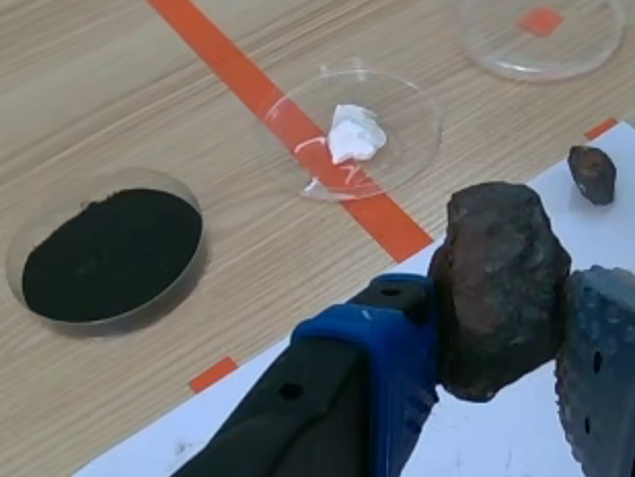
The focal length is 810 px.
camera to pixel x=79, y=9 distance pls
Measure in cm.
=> 50.8 centimeters
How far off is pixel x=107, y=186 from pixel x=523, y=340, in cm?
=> 31.3 centimeters
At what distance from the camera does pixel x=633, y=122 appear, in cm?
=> 38.1 centimeters
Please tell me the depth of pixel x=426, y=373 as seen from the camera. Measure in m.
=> 0.131 meters
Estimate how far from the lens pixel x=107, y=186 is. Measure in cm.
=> 40.8 centimeters
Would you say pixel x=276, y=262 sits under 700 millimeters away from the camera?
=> Yes
